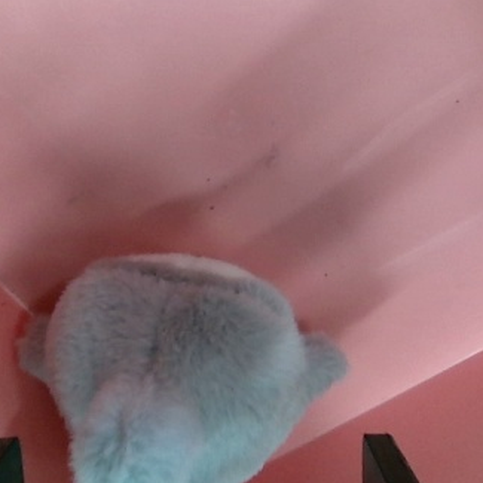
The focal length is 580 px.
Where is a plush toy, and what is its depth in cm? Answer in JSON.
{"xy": [179, 367], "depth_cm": 16.0}
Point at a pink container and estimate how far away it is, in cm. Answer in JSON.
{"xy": [403, 95], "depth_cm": 19.6}
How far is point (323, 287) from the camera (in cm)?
23.2
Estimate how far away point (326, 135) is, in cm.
20.1
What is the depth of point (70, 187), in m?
0.205
